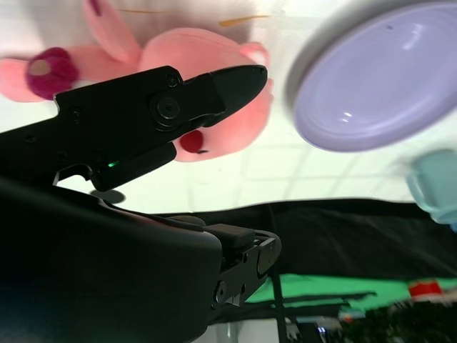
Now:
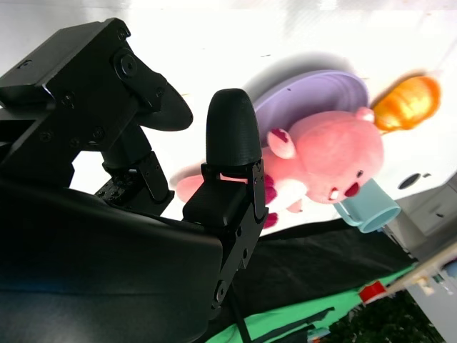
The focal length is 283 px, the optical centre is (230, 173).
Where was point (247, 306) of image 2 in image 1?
[286, 265]
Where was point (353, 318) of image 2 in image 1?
[394, 313]
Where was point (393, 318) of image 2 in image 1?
[442, 326]
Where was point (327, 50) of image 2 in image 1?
out of view
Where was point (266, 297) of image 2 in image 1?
[307, 262]
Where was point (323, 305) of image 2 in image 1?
[365, 287]
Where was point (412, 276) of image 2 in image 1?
out of view
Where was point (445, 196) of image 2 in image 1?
out of view
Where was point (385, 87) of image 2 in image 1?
out of view
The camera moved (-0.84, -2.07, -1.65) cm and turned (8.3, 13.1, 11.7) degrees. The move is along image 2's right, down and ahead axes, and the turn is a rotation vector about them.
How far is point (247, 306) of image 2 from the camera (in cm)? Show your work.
Same point in image 1: (286, 265)
Lens distortion: small
Without the rotation = (286, 265) rotated by (-8.3, -13.1, -11.7) degrees = (244, 302)
Disparity in y = 302 - 306 = -4 px, too small to triangulate
Depth ≈ 78.9 cm
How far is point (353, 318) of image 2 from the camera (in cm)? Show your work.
Same point in image 1: (394, 313)
Lens distortion: small
Without the rotation = (394, 313) rotated by (-8.3, -13.1, -11.7) degrees = (352, 319)
Disparity in x = 352 - 353 = -1 px, too small to triangulate
Depth ≈ 418.5 cm
